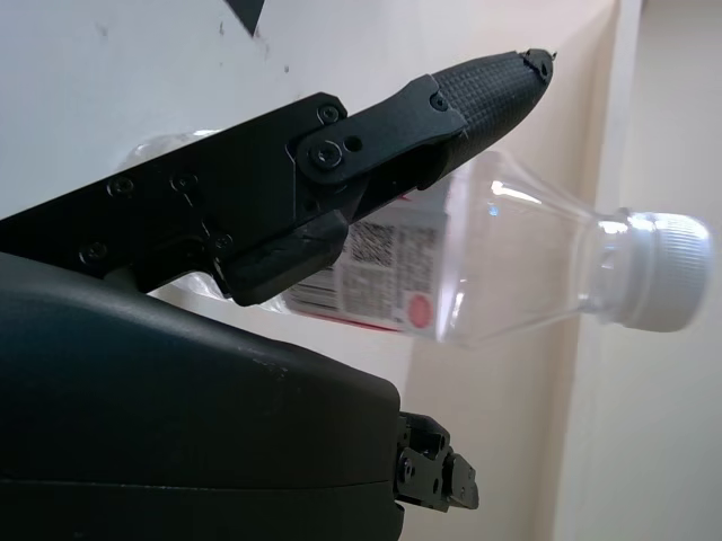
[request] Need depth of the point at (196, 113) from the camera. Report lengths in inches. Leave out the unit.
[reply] 7.7
